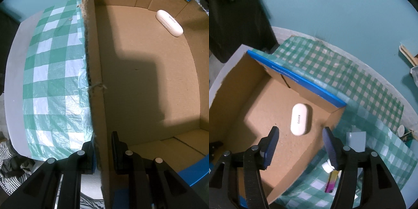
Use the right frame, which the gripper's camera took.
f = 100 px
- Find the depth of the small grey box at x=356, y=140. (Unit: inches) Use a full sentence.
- The small grey box at x=356, y=140 sits 8.0in from the camera.
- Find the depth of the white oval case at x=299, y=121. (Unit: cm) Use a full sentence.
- The white oval case at x=299, y=121 appears at a camera distance of 20.7cm.
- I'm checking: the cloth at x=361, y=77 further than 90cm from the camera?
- nope
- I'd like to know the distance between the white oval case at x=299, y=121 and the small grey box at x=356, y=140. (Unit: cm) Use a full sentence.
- The vector from the white oval case at x=299, y=121 to the small grey box at x=356, y=140 has a length of 13.8cm.
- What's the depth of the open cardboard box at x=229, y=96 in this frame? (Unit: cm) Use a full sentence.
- In camera coordinates, the open cardboard box at x=229, y=96 has a depth of 17.0cm.
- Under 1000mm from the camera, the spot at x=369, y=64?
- yep
